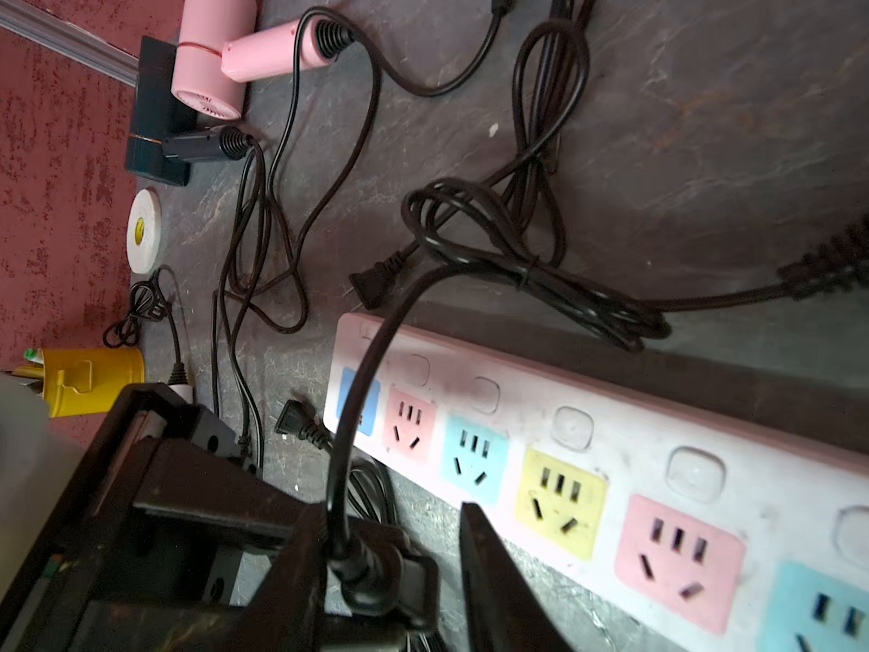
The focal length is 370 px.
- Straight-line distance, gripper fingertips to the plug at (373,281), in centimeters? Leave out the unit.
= 17.6
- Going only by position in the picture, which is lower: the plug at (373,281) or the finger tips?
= the finger tips
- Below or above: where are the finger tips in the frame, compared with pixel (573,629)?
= above
